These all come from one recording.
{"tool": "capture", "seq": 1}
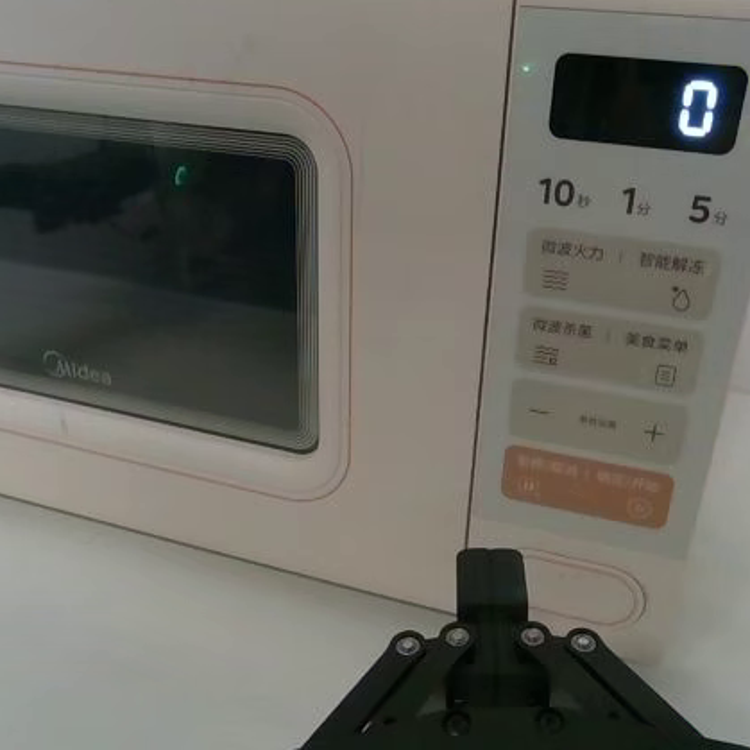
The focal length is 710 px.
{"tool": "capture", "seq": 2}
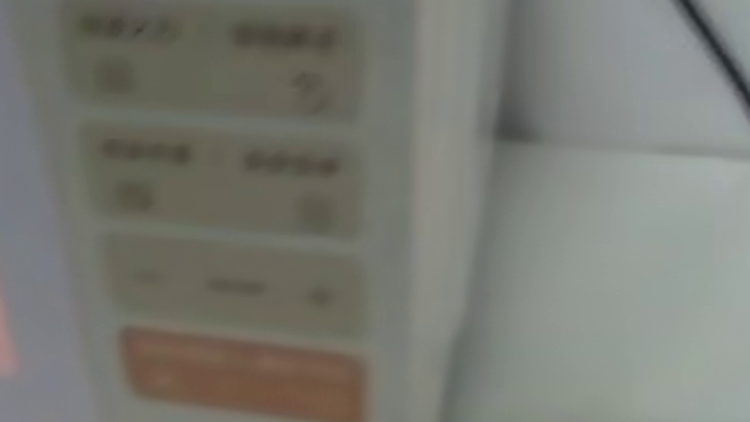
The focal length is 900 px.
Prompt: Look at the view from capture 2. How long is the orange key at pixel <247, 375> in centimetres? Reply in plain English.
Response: I'd put the orange key at pixel <247, 375> at 5.9 centimeters.

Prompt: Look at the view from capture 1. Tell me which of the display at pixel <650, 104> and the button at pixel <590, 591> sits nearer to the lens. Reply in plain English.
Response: The display is nearer.

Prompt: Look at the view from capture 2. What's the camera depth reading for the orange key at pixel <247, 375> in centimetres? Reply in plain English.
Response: Approximately 20.8 centimeters.

